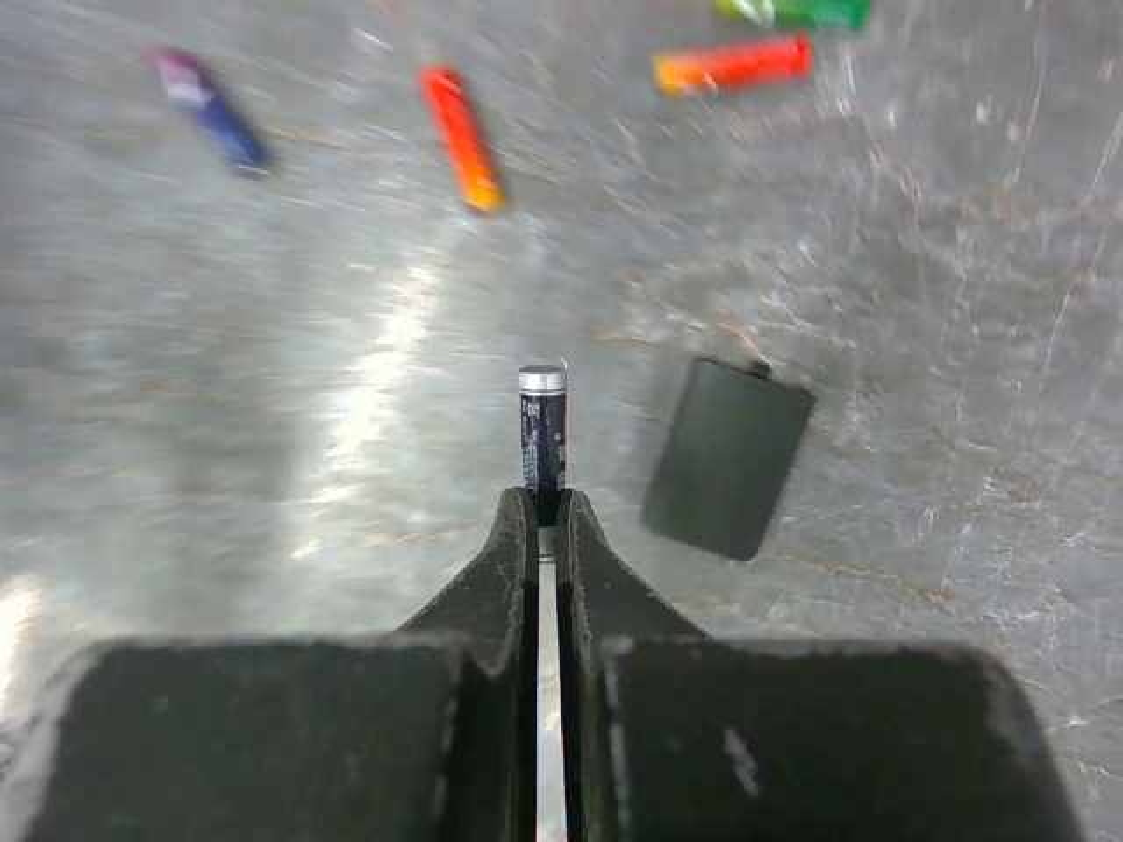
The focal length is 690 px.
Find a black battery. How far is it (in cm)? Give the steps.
Position in the image: (739, 425)
Endpoints: (696, 546), (760, 363)
Span in the image = sqrt((760 - 696)^2 + (546 - 363)^2) = 194 px
Physical span: about 6.1 cm
Depth = focal length * physical span / span in the image = 690 * 6.1 / 194 = 21.7 cm
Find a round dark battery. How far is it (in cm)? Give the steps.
Position in the image: (539, 381)
Endpoints: (543, 365), (543, 527)
Span in the image = 527 - 365 = 162 px
Physical span: about 3.3 cm
Depth = focal length * physical span / span in the image = 690 * 3.3 / 162 = 14.1 cm
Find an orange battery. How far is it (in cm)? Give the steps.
Position in the image: (443, 83)
Endpoints: (435, 66), (488, 210)
Span in the image = sqrt((488 - 435)^2 + (210 - 66)^2) = 153 px
Physical span: about 4.5 cm
Depth = focal length * physical span / span in the image = 690 * 4.5 / 153 = 20.3 cm
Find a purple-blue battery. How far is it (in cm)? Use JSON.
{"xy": [188, 86], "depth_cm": 20.8}
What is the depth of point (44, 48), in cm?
22.0
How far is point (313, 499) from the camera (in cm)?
23.0
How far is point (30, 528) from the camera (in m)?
0.24
